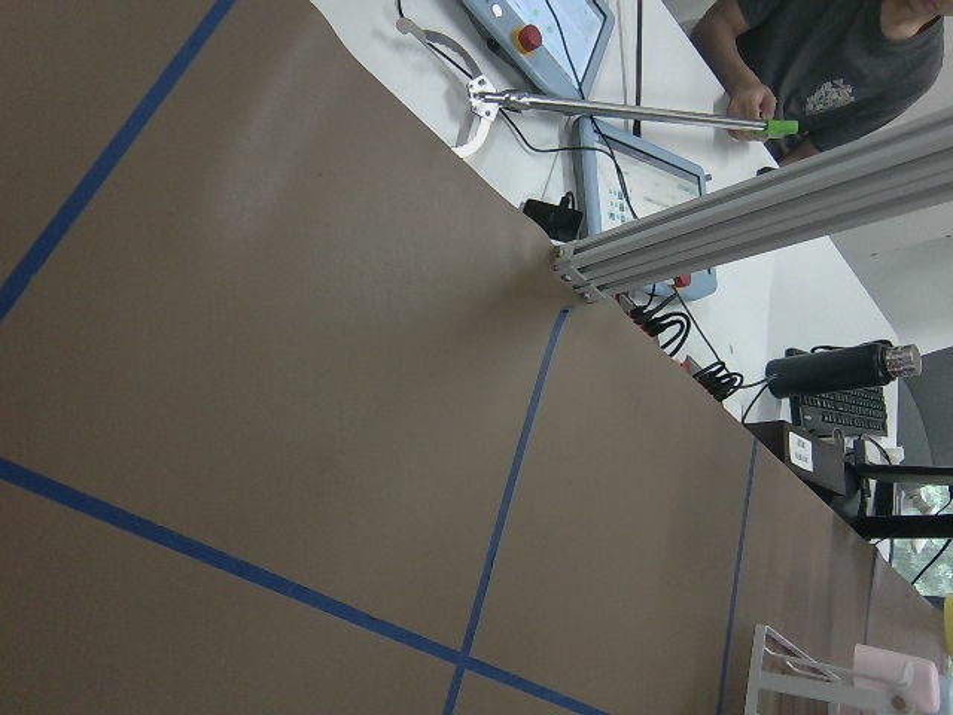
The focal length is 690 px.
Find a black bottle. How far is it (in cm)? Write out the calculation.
Location: (871, 364)
Edge pixels: (840, 349), (846, 388)
Size in pixels = √((846 − 840)² + (388 − 349)²) = 39 px
Actual size ≈ 6.5 cm
Depth = focal length × actual size ÷ size in pixels = 690 × 6.5 ÷ 39 = 115.0 cm
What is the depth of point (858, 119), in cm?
151.6
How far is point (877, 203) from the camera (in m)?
0.512
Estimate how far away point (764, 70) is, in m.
1.460
